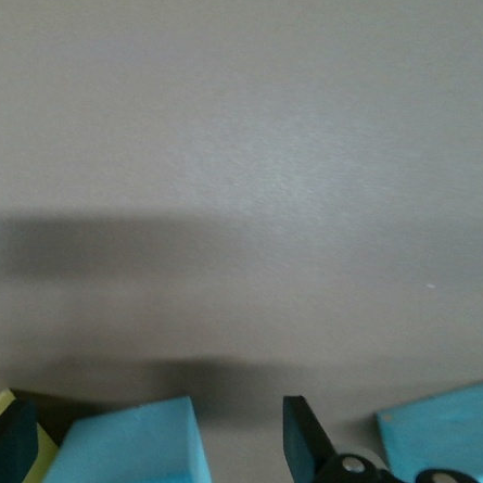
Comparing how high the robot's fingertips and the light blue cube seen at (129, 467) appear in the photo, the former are higher.
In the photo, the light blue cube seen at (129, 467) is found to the left of the gripper.
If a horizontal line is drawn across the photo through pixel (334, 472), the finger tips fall above it.
